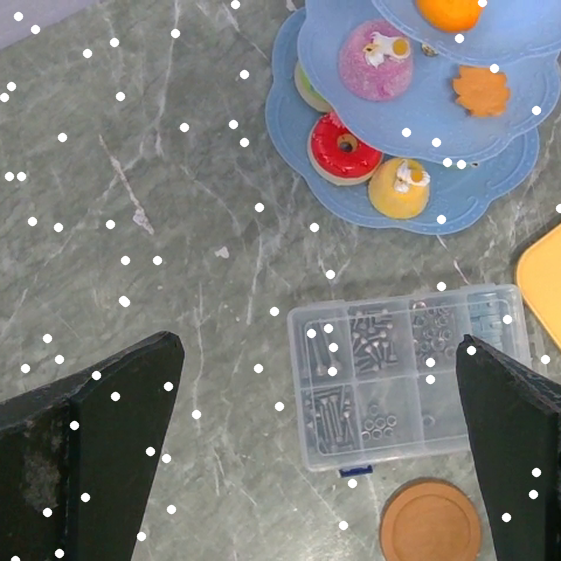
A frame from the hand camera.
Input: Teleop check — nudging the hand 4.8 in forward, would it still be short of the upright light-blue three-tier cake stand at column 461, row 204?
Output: Yes.
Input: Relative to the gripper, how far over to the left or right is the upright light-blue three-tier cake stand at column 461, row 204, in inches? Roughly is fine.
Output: Looks like 5 in right.
